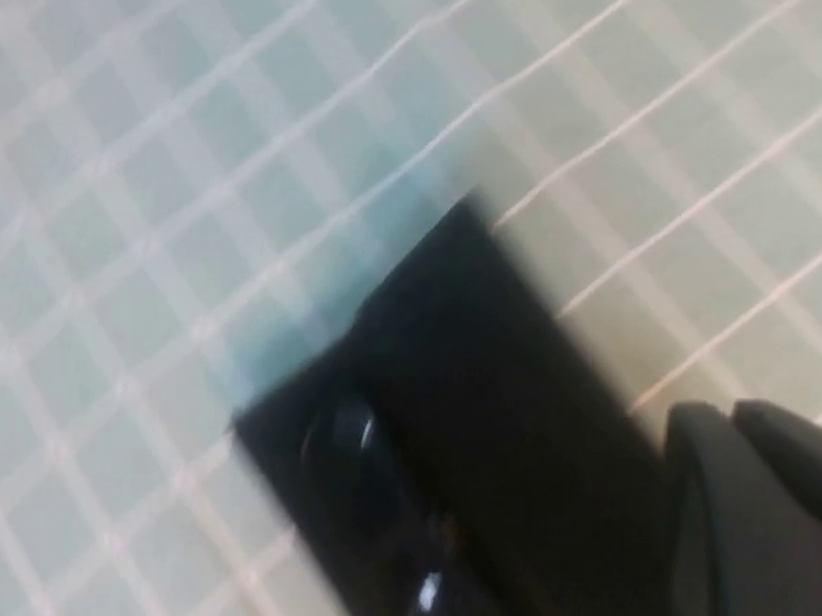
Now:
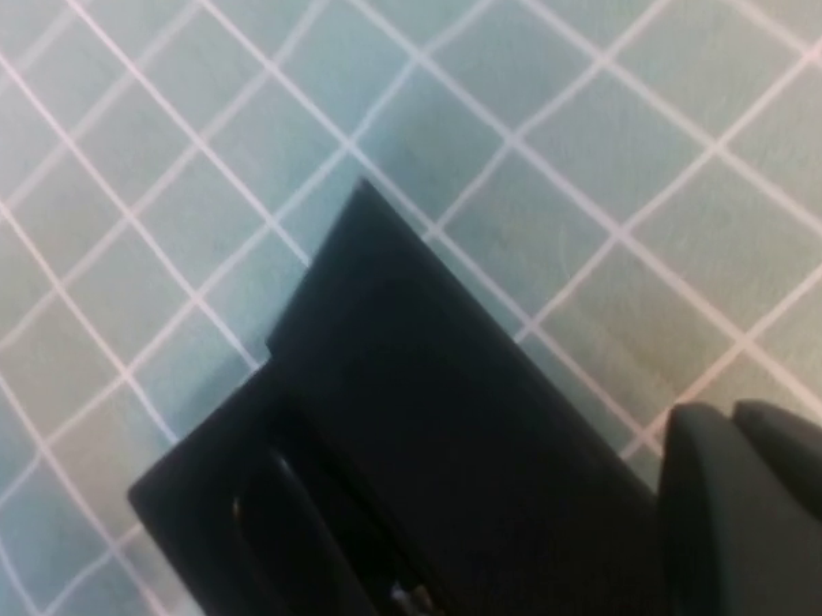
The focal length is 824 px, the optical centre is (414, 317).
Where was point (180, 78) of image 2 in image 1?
[271, 80]
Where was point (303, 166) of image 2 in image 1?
[379, 168]
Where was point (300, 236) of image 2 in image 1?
[376, 227]
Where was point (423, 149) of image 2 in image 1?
[483, 165]
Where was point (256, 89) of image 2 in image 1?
[341, 98]
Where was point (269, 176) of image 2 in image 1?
[349, 172]
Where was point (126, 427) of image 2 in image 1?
[210, 369]
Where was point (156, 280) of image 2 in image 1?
[242, 247]
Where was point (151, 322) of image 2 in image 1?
[237, 283]
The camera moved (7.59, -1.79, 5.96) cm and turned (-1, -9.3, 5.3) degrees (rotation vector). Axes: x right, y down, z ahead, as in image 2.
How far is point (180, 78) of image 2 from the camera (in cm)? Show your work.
In image 1: (271, 80)
Lens distortion: small
Corrected for the turn = (271, 80) rotated by (1, 9.3, -5.3) degrees = (384, 76)
Shift in x = 384 - 180 = 204 px
Pixels from centre = 384 - 414 = -30 px
Depth = (focal length × move right - pixels from centre × move ahead) / shift = (824 × 7.59 - (-30) × 5.96) / 204 = (6254.16 - (-178.8)) / 204 = 6432.96 / 204 = 31.5 cm
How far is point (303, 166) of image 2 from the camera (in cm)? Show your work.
In image 1: (379, 168)
Lens distortion: small
Corrected for the turn = (379, 168) rotated by (1, 9.3, -5.3) degrees = (499, 150)
Shift in x = 499 - 303 = 196 px
Pixels from centre = 499 - 414 = 85 px
Depth = (focal length × move right - pixels from centre × move ahead) / shift = (824 × 7.59 - 85 × 5.96) / 196 = (6254.16 - 506.6) / 196 = 5747.56 / 196 = 29.3 cm
